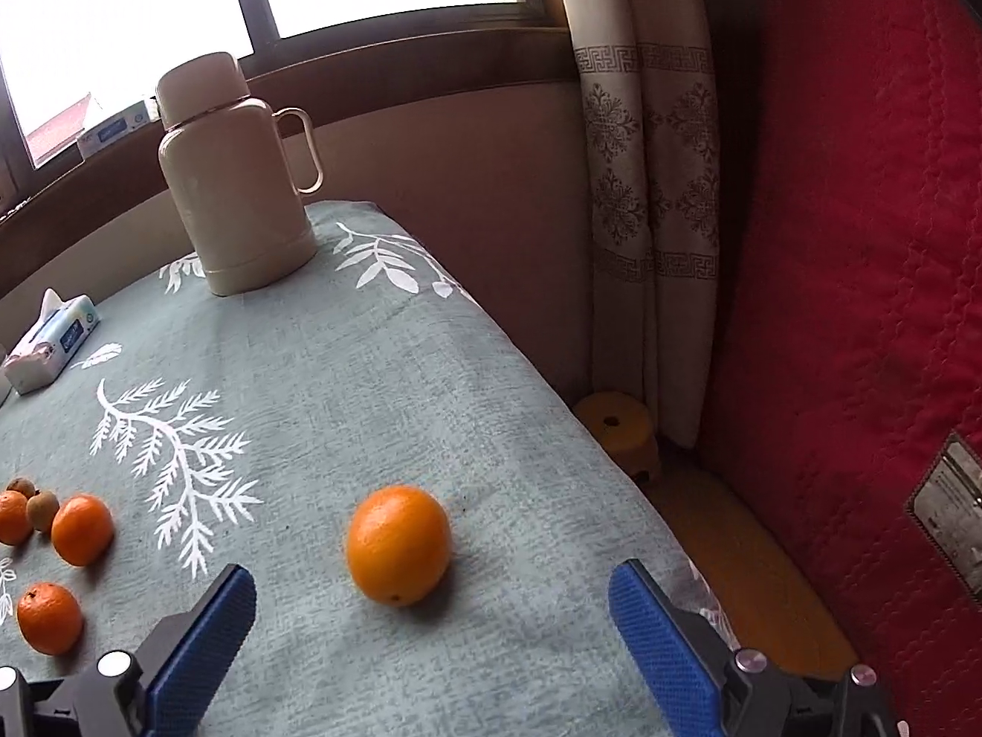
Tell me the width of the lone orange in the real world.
Approx. 3.7 centimetres
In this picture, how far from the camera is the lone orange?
Approx. 14.5 centimetres
